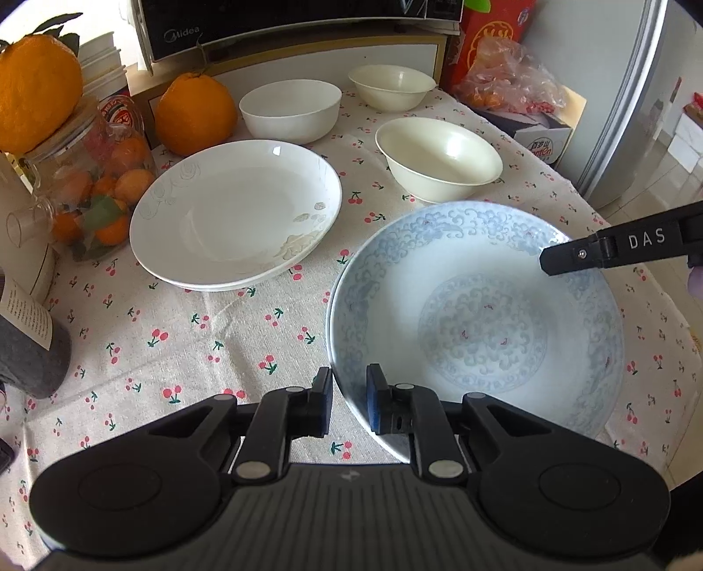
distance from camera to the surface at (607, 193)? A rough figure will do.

Estimated at 0.68 m.

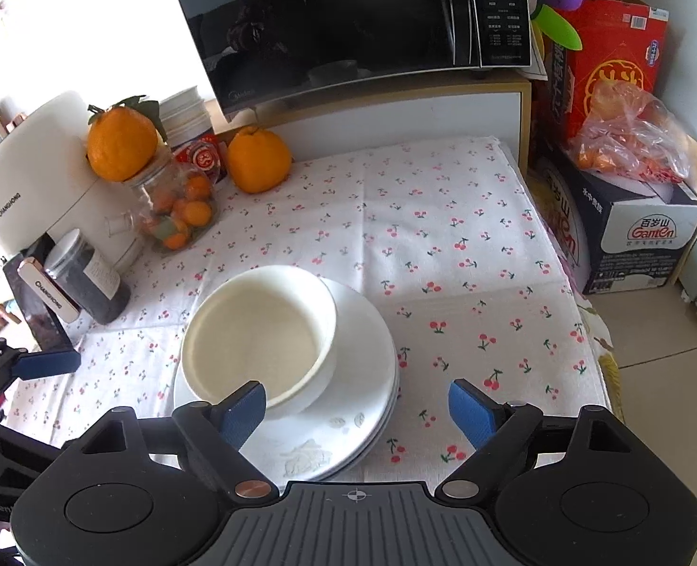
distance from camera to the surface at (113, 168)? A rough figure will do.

Estimated at 0.34 m.

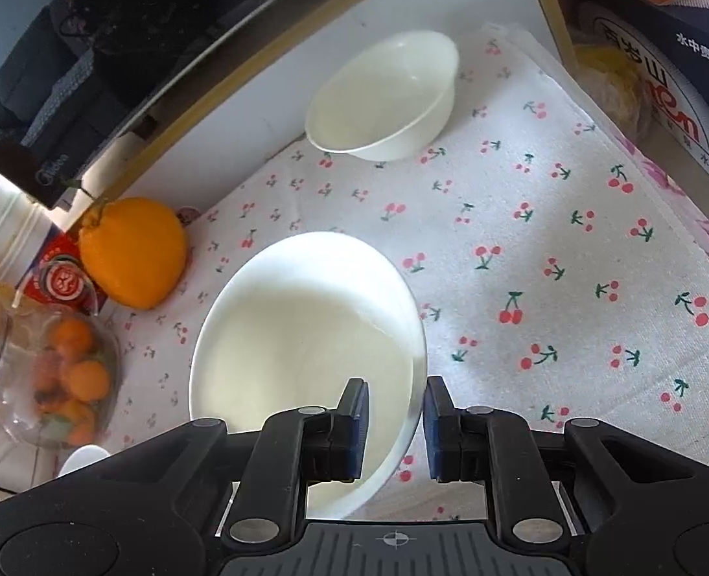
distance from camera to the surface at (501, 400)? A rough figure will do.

Estimated at 0.20 m.

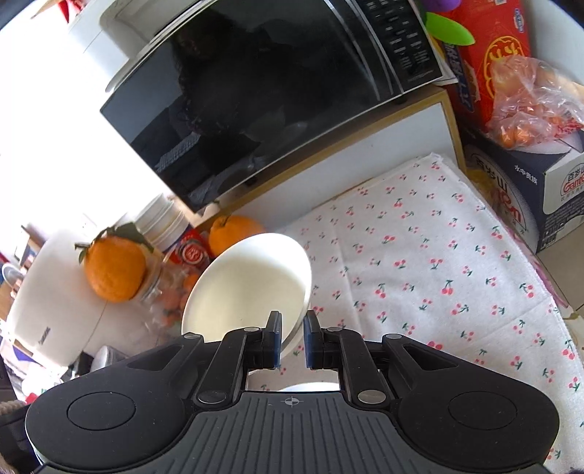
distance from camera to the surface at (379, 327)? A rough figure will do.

Estimated at 0.26 m.

